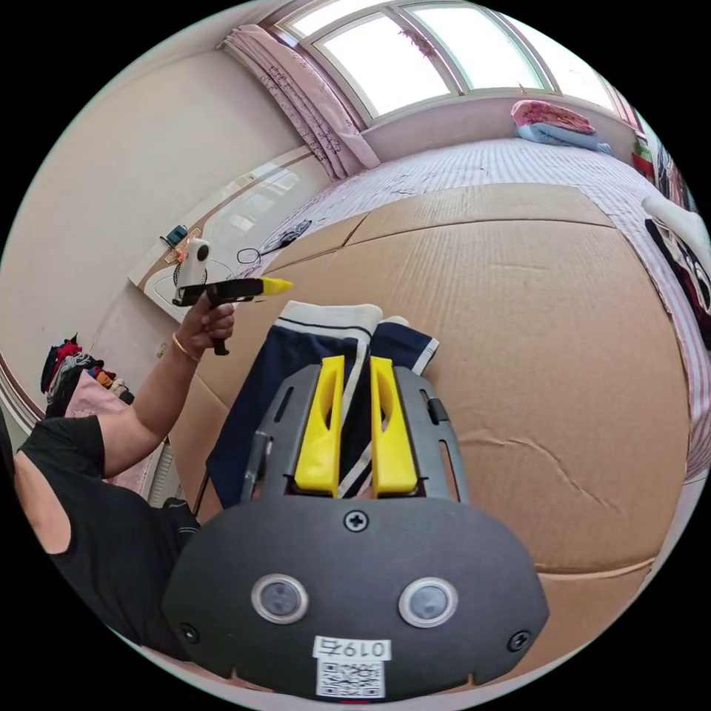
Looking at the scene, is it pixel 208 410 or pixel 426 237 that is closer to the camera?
pixel 426 237

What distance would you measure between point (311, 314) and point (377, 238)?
0.392m

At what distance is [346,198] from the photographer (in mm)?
1393

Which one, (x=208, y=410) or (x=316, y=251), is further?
(x=316, y=251)

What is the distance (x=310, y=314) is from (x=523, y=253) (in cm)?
43.8

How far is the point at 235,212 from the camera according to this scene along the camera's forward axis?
1408 mm

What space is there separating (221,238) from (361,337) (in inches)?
77.23

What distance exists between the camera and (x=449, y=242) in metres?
0.409

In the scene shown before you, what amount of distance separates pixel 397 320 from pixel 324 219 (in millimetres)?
1362

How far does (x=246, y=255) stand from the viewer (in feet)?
5.303

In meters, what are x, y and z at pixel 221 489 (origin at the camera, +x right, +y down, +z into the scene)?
(-0.270, 0.261, 0.316)

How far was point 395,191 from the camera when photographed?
0.980 meters

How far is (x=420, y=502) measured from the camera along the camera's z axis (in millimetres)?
48

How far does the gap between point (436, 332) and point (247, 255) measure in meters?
1.958

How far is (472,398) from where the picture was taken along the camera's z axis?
0.762 feet

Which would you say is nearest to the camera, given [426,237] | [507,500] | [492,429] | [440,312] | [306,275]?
[507,500]

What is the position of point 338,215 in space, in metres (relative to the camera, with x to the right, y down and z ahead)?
(-0.118, -0.951, 1.171)

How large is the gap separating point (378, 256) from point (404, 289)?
0.184m

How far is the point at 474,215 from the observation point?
0.424m

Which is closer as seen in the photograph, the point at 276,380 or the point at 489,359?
the point at 489,359

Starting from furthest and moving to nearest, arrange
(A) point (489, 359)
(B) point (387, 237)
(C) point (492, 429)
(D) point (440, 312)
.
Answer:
(B) point (387, 237) > (D) point (440, 312) > (A) point (489, 359) > (C) point (492, 429)

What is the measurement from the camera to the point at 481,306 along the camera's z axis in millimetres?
291

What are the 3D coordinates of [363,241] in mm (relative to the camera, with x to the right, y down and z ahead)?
(24, -388, 615)
